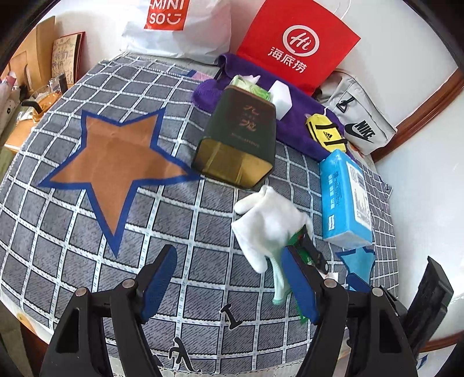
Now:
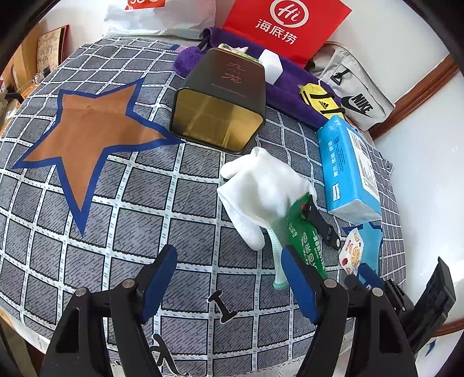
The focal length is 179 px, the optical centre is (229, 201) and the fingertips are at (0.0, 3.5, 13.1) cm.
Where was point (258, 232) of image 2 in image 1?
[262, 258]
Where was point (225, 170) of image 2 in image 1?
[238, 207]
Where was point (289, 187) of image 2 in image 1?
[290, 223]
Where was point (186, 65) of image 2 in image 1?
[204, 98]
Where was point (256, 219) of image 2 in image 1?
[261, 249]
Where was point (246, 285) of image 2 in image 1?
[250, 300]
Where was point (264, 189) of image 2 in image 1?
[269, 225]
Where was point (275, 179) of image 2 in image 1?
[278, 216]
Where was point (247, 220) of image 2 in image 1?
[254, 250]
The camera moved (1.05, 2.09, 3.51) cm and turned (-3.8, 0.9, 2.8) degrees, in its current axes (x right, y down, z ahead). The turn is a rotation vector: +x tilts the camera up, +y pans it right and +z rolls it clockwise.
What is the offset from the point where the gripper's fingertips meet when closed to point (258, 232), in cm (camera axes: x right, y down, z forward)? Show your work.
Match in image 1: (262, 258)
Lens distortion: too large to triangulate
Estimated depth ≈ 14.8 cm
Right of the camera = (x − centre x) × depth / focal length = (258 − 229) × 14.8 / 179 = 2.4 cm
Down from the camera = (y − centre y) × depth / focal length = (232 − 201) × 14.8 / 179 = 2.6 cm
From the fingertips = (right, down, depth) − fingertips = (2.4, 2.6, 14.8) − (0.0, 3.5, 13.1) = (2.4, -0.9, 1.7) cm
Between the fingers? no
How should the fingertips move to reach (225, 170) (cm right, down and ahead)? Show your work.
Match in image 1: (238, 207)
Lens distortion: small
Without the rotation = (238, 207) rotated by (3.8, -0.9, -2.8) degrees = (235, 195)
Parallax in y = 195 − 170 = 25 px
Pixels from centre = 195 − 201 = -6 px
Depth = (focal length × move down − pixels from centre × move ahead) / parallax = (179 × 2.09 − (-6) × 3.51) / 25 = (374.11 − (-21.06)) / 25 = 395.17 / 25 = 15.8 cm
Right of the camera = (x − centre x) × depth / focal length = (225 − 229) × 15.8 / 179 = -0.4 cm
Down from the camera = (y − centre y) × depth / focal length = (170 − 201) × 15.8 / 179 = -2.7 cm
From the fingertips = (right, down, depth) − fingertips = (-0.4, -2.7, 15.8) − (0.0, 3.5, 13.1) = (-0.4, -6.2, 2.7) cm
Between the fingers? no
